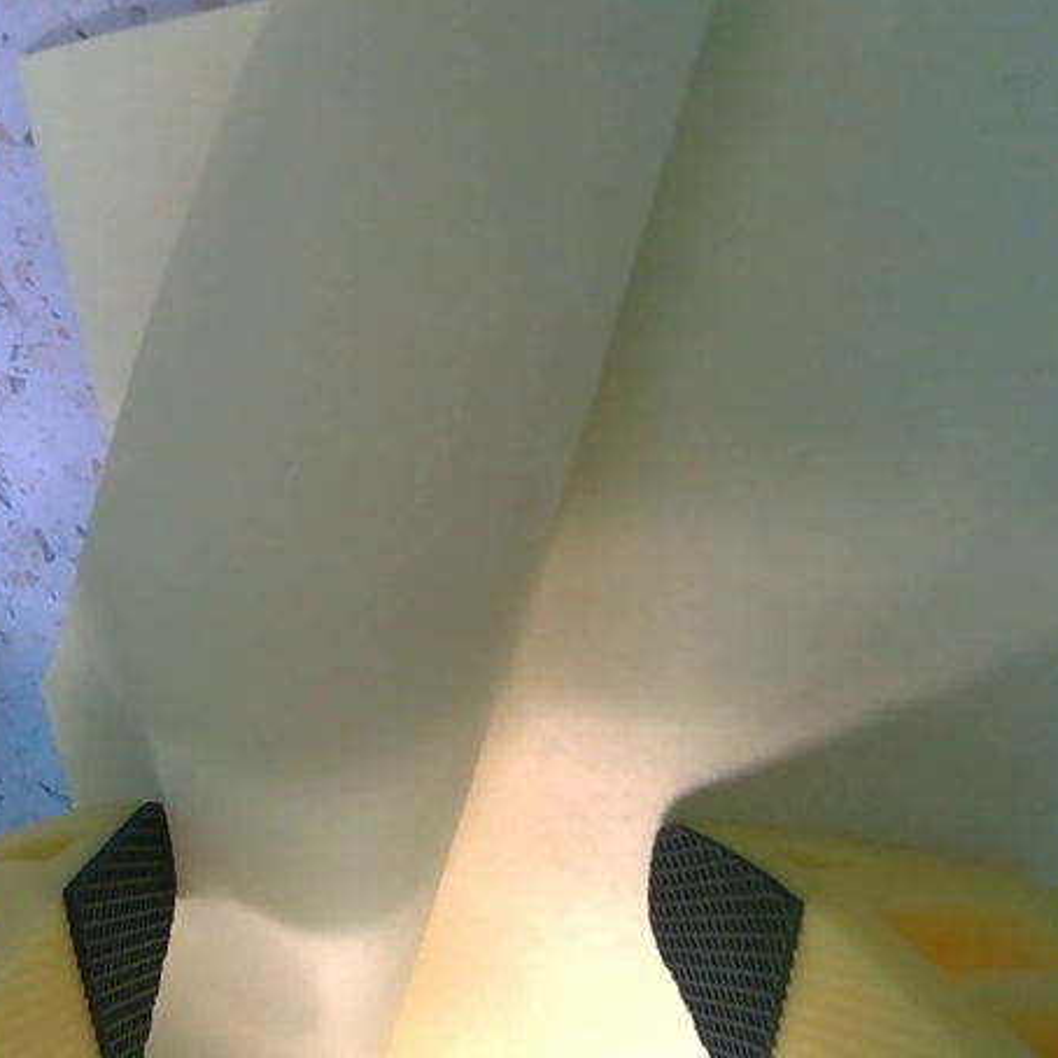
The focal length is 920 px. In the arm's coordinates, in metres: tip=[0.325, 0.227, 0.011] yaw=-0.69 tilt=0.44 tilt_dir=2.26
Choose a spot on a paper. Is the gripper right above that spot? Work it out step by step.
Paper: at (830, 602)
Going straight down, the gripper lands at: (432, 846)
Gap right in the image ≈ 0.033 m
Gap up in the image ≈ 0.032 m
Image right, in the arm's axes = (cos(yaw), sin(yaw)) = (cos(-0.69), sin(-0.69)) = (0.771, -0.637)
Image up, in the arm's axes = (-sin(yaw), cos(yaw)) = (0.637, 0.771)
Move = gap right × image right + gap up × image up = 0.033 × (0.771, -0.637) + 0.032 × (0.637, 0.771) = (0.046, 0.004) m
New position = tip + move = (0.325, 0.227) + (0.046, 0.004) = (0.371, 0.231) m
Distance to move = √(0.046² + 0.004²) = 0.046 m
Lined up (within 0.02 m)? 0.046 ≥ 0.02, so no
